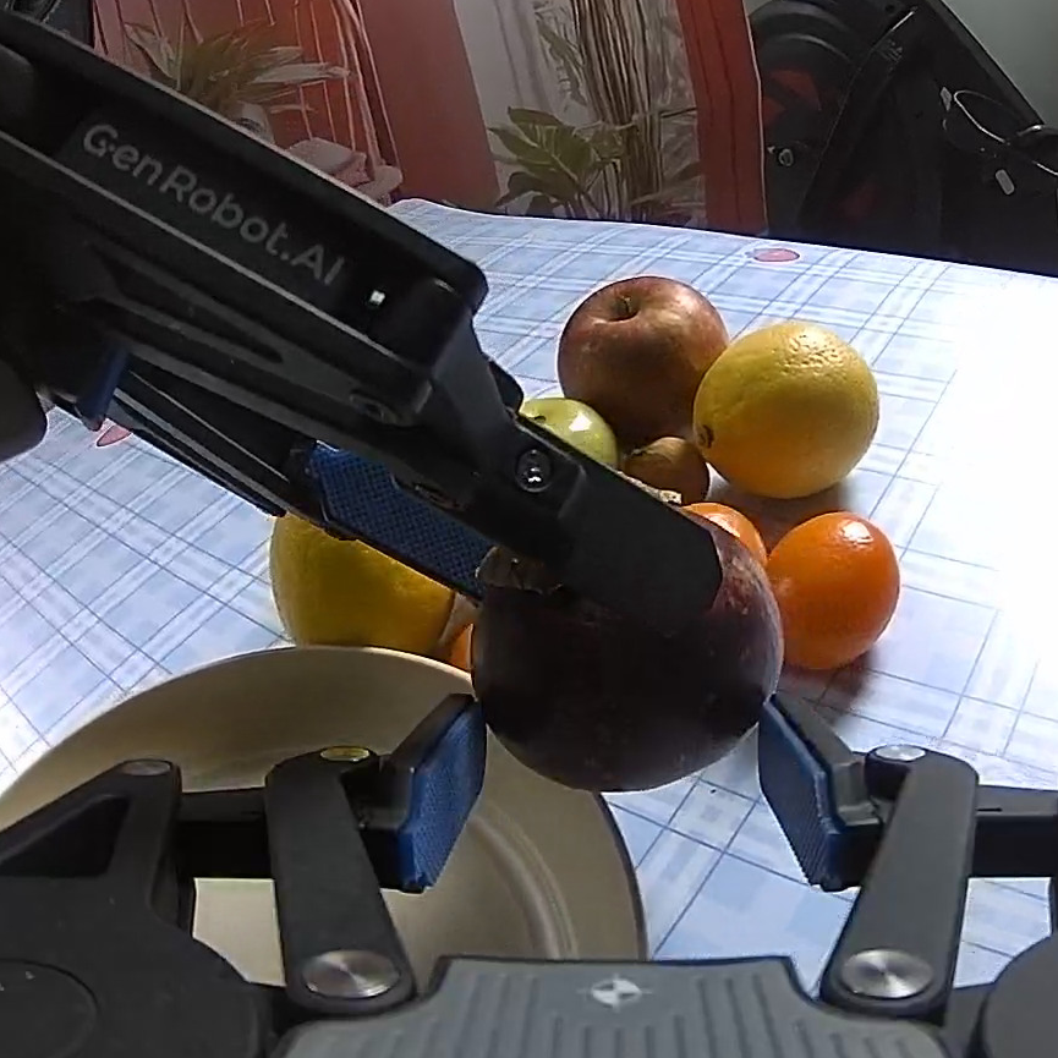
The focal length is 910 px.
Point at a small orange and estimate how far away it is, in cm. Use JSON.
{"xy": [834, 588], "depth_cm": 22.6}
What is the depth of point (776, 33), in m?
1.17
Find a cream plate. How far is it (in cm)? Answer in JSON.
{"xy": [158, 733], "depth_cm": 23.5}
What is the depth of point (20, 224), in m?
0.09
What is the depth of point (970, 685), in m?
0.22
